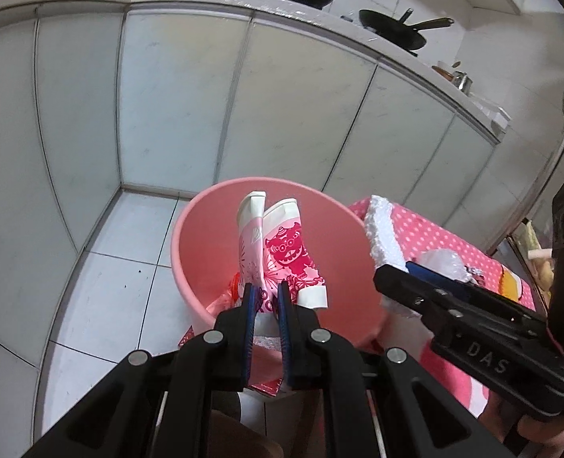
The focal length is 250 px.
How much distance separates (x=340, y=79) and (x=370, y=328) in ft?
2.29

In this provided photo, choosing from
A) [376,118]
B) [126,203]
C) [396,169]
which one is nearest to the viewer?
[376,118]

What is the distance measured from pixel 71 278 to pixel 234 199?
2.127 ft

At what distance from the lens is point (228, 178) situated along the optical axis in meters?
0.85

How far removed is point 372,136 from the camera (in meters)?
0.77

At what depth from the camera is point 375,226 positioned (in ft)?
0.57

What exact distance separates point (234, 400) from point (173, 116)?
2.654 feet

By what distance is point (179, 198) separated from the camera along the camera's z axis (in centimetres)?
88.7

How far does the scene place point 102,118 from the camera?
0.53 m

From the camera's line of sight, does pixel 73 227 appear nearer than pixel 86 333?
No

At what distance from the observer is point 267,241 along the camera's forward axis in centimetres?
15.1

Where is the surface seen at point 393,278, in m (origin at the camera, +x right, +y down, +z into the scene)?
(0.068, 0.029, 0.136)

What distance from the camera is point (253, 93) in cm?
64.4

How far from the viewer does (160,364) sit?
0.07 meters

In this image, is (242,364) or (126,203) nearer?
(242,364)

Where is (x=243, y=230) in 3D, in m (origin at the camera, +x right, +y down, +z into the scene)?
(-0.023, 0.001, 0.150)

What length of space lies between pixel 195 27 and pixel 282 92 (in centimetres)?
32.7

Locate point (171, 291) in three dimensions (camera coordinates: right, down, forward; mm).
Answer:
(-312, 179, 638)

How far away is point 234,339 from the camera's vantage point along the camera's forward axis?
7.8cm

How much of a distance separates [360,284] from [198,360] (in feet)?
0.79

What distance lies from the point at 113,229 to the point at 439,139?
4.099 feet

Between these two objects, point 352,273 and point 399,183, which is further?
point 399,183

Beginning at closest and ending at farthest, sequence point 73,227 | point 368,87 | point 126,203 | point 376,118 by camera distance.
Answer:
point 73,227 → point 368,87 → point 376,118 → point 126,203
